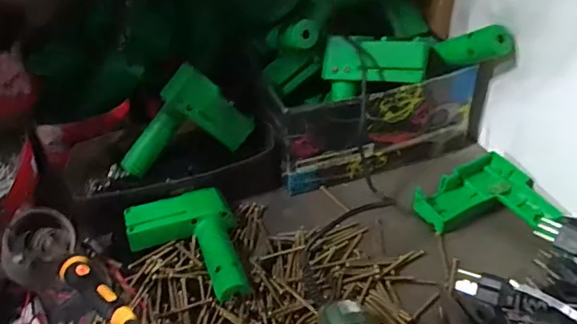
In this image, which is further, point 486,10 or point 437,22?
point 437,22

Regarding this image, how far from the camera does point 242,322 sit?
0.45m

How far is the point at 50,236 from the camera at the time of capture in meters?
0.45

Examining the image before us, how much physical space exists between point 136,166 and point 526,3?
0.46 metres

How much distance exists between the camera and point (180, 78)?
56.5 cm

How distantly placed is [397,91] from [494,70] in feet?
0.42

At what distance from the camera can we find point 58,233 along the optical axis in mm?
454

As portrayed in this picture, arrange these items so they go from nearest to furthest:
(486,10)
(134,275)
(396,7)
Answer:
1. (134,275)
2. (486,10)
3. (396,7)

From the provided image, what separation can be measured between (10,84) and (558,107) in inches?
23.91

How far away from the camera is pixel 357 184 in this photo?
0.61 meters

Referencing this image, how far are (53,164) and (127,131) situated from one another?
0.10 meters

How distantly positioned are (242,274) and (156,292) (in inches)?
3.68

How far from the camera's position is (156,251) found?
20.06 inches

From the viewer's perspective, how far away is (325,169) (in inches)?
23.21

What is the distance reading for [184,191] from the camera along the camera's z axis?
54.8cm

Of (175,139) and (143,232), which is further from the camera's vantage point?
(175,139)

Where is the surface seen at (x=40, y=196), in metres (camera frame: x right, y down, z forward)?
(-0.324, 0.046, 0.611)

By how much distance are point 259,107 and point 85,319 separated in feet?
1.03

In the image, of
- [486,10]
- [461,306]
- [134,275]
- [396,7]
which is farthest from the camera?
[396,7]

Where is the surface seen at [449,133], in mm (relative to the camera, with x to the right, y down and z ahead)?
(193, -35, 622)

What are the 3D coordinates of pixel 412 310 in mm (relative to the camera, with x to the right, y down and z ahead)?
(112, 136, 473)

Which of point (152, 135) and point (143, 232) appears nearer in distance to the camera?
point (143, 232)

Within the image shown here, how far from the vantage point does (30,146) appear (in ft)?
1.84
